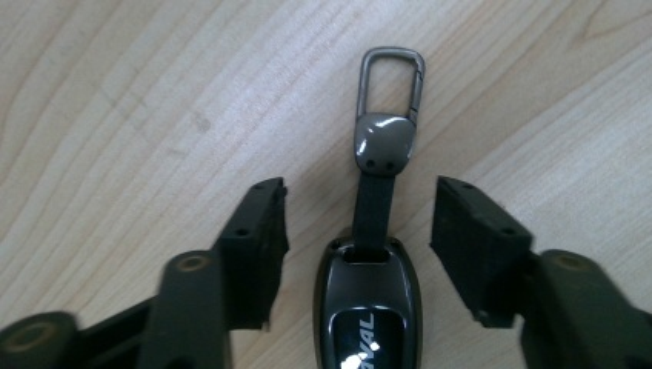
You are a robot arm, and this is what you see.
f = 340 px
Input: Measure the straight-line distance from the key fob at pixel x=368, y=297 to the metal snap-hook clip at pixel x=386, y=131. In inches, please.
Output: 2.3 inches
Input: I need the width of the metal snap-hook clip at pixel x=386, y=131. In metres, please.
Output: 0.021 metres
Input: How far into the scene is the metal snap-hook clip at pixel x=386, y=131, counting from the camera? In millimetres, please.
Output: 111 millimetres
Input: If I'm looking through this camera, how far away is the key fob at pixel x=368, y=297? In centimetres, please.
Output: 12.0 centimetres
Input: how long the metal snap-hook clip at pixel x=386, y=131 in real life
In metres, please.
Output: 0.042 metres
